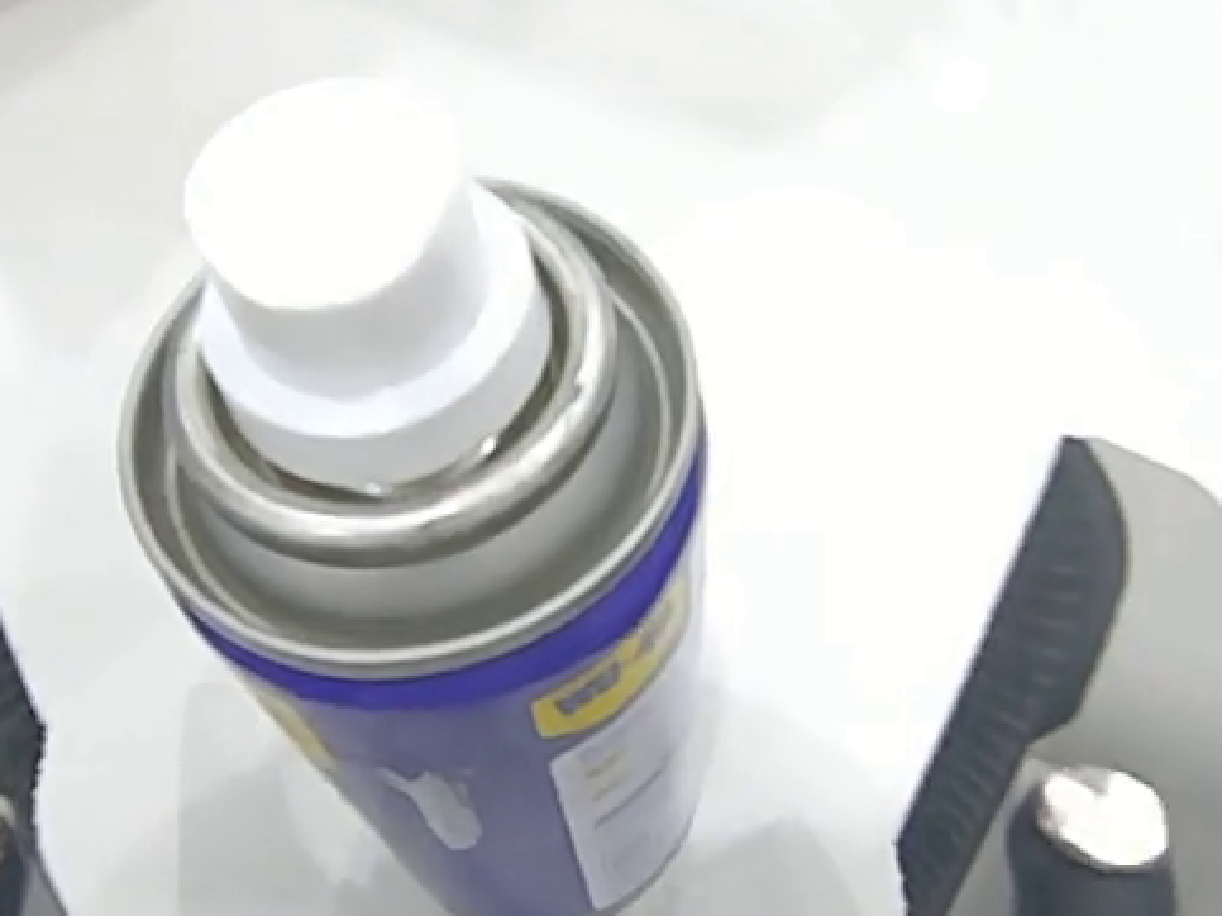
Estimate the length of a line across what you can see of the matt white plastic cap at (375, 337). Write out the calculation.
Actual size ~ 2.8 cm
Edges: (311, 85), (413, 481)
Apparent size = sqrt((413 - 311)**2 + (481 - 85)**2) = 409 px
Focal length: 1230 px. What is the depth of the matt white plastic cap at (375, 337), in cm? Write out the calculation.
Distance from the camera = focal length * actual size / apparent size = 1230 * 2.8 / 409 = 8.4 cm
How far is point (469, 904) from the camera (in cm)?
15.0
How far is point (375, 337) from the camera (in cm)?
8.0
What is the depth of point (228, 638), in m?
0.10
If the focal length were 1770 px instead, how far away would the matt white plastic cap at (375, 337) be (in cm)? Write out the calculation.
Distance from the camera = focal length * actual size / apparent size = 1770 * 2.8 / 409 = 12.1 cm
